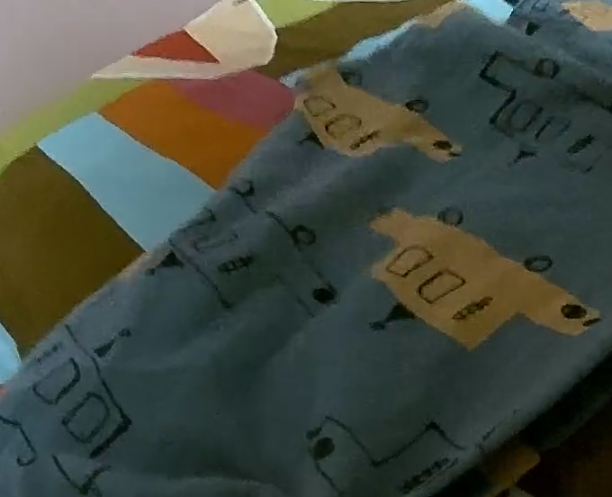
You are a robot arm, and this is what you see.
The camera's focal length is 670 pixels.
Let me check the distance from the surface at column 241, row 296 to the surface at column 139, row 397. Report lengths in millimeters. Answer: 53 millimeters
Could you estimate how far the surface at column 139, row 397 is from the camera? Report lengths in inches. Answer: 8.5 inches
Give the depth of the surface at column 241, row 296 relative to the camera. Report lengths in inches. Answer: 9.5 inches
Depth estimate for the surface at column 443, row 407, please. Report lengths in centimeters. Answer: 19.8 centimeters
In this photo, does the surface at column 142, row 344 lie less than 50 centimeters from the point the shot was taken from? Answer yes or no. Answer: Yes
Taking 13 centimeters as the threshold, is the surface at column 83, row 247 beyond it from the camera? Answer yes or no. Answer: Yes
